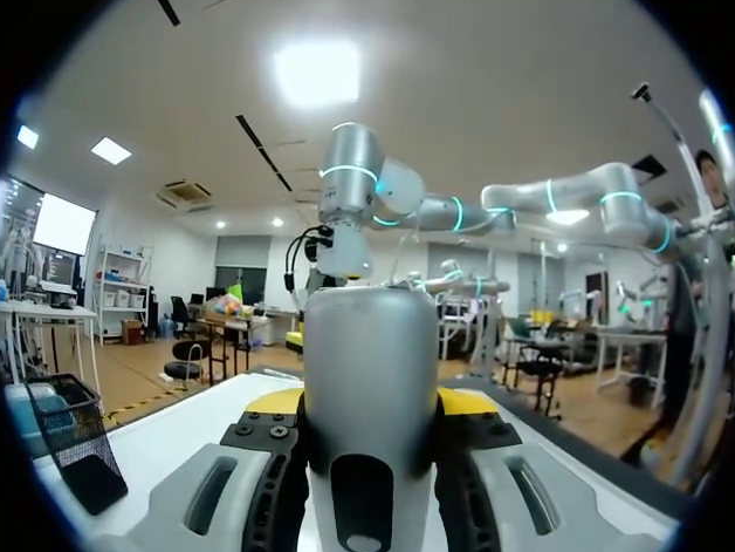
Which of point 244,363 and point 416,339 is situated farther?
point 244,363

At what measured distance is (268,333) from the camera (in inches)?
193.89

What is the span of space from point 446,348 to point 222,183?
477.6 centimetres

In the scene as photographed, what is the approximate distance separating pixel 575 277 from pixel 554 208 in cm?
513.0

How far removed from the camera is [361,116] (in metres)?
1.98

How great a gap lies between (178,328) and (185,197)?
2.65 meters

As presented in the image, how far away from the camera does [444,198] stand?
1.896 ft

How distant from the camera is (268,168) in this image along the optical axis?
9.269 ft

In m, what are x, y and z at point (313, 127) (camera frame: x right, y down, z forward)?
(-0.552, -1.487, 2.119)

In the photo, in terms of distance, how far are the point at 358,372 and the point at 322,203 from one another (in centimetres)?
35.7

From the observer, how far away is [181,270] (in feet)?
14.15

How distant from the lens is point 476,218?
0.60 m

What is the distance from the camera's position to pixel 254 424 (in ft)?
0.22

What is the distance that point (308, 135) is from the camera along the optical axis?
2249 millimetres

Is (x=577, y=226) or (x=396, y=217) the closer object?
(x=396, y=217)

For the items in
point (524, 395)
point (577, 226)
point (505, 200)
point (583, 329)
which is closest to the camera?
point (505, 200)

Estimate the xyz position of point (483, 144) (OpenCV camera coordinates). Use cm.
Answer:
(121.3, -140.2, 215.1)

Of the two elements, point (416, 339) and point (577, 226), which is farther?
point (577, 226)

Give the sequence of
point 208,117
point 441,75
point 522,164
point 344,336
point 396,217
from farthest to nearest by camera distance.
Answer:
point 522,164
point 208,117
point 441,75
point 396,217
point 344,336

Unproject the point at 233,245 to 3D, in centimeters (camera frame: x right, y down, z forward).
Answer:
(-313.7, -73.1, 518.5)

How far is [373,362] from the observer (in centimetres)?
7.2

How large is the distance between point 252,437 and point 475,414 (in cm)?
7.6

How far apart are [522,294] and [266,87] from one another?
19.278 ft
